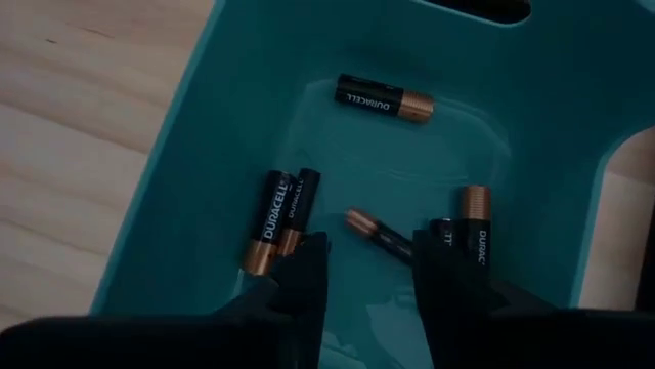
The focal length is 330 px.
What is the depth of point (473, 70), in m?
0.150
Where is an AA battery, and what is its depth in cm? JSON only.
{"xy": [372, 95], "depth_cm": 16.3}
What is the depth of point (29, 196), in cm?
16.8
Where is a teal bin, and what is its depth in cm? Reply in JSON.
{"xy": [539, 82], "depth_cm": 13.7}
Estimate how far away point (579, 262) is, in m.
0.118
